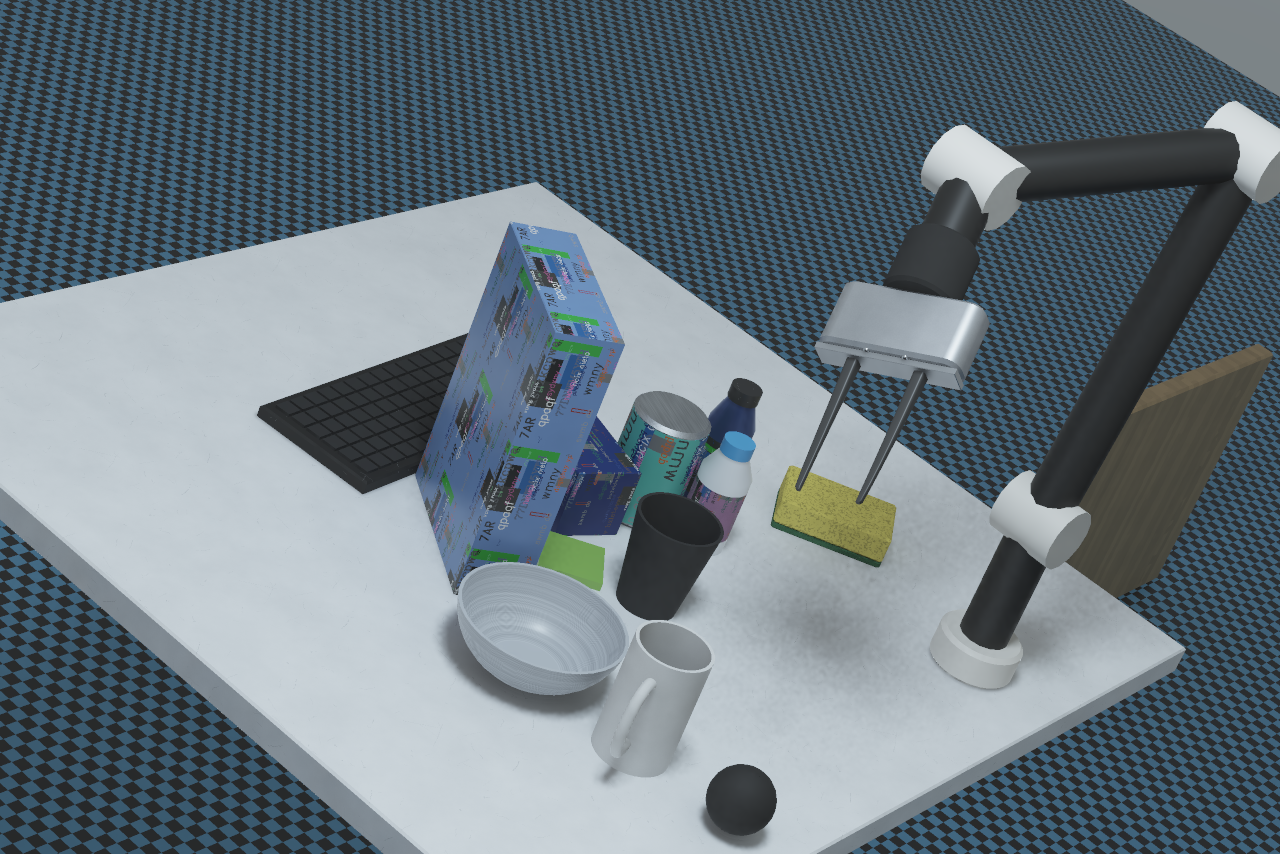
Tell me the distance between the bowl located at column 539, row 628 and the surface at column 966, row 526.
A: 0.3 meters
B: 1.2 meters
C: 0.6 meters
C: 0.6 meters
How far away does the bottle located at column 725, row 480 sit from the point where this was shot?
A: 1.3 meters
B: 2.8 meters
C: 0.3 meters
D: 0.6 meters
B: 2.8 meters
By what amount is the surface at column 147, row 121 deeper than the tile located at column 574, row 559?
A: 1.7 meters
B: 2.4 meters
B: 2.4 meters
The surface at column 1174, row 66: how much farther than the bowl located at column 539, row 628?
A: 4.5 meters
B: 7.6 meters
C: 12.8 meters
A: 4.5 meters
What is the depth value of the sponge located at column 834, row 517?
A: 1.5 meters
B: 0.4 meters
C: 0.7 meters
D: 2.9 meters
D: 2.9 meters
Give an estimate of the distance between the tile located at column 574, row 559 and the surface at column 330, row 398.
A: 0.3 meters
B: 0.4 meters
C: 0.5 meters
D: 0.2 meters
A: 0.3 meters
